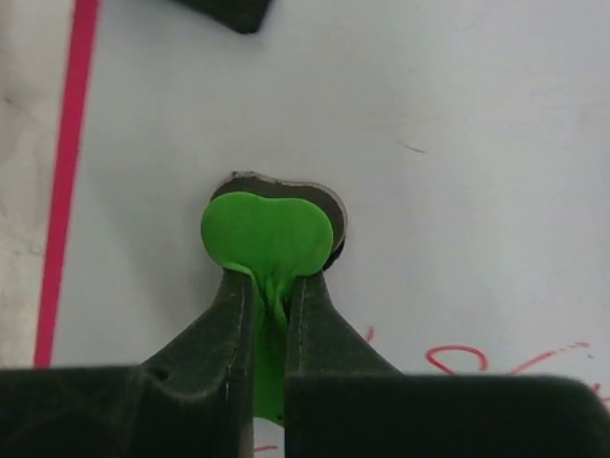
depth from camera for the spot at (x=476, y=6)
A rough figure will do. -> That's 0.12m.
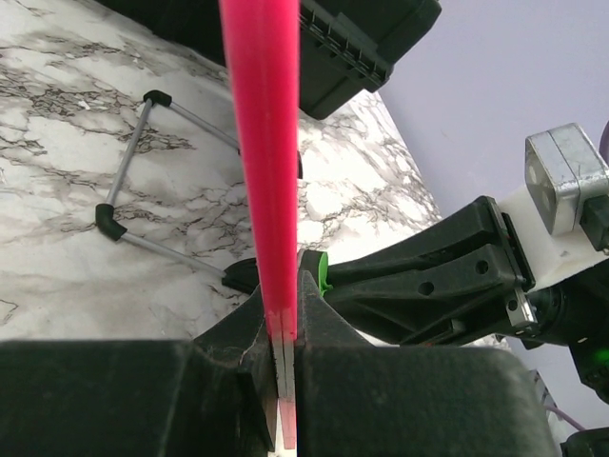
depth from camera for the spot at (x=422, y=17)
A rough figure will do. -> That's 0.41m.
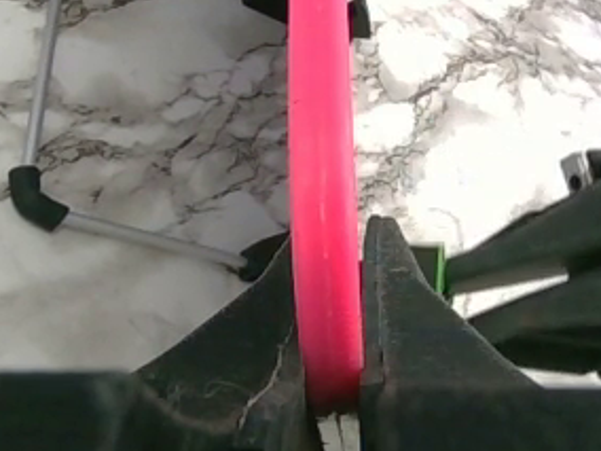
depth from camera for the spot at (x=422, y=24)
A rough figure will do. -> That's 0.52m.
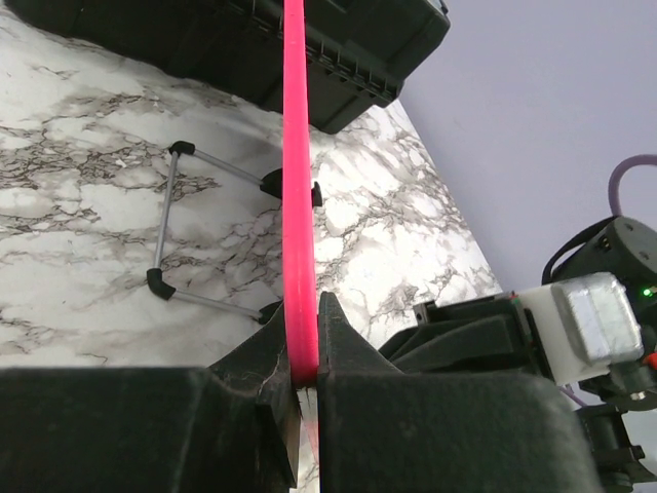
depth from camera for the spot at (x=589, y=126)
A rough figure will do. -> That's 0.68m.
